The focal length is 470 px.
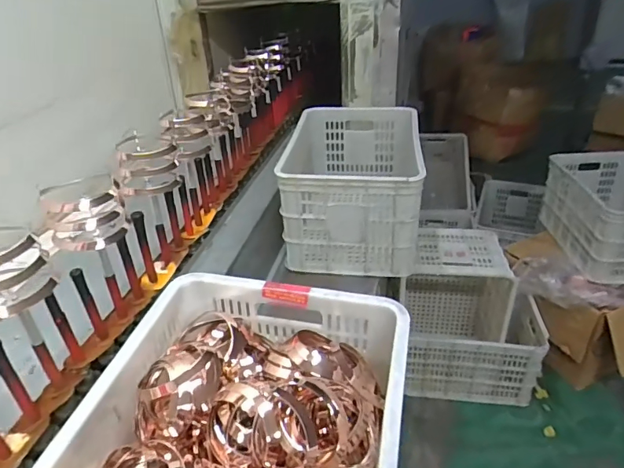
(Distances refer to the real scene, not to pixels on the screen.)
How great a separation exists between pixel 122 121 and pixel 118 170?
2.177 feet

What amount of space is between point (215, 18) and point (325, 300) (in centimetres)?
124.6

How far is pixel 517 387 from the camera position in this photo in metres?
1.615

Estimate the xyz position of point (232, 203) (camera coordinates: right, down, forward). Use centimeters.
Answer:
(-20.8, -7.9, 123.3)

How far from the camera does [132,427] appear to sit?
602 millimetres

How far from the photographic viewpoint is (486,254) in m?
1.526

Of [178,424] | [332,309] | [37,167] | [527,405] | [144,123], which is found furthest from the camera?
[527,405]

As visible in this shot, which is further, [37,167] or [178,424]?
[37,167]

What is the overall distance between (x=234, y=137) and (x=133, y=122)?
15.35 inches

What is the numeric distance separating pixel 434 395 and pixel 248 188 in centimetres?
102.2

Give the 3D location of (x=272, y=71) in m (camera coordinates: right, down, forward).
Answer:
(-0.127, -0.518, 1.507)

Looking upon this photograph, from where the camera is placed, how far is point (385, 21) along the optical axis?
138.2cm

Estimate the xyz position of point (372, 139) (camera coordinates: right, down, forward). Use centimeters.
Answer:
(19.3, -30.1, 150.0)

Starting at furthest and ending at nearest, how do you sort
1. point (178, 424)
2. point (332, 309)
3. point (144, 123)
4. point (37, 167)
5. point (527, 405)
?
point (527, 405) → point (144, 123) → point (37, 167) → point (332, 309) → point (178, 424)

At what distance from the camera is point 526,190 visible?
7.356ft

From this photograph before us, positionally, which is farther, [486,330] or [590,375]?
[486,330]

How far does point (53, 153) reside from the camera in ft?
3.880

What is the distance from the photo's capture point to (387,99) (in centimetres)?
151.1

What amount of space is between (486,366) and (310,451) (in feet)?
4.090

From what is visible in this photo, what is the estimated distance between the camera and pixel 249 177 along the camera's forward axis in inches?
53.53

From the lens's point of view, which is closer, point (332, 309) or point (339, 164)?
point (332, 309)

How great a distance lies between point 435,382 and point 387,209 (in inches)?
34.24

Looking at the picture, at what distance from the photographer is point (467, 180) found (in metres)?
2.247
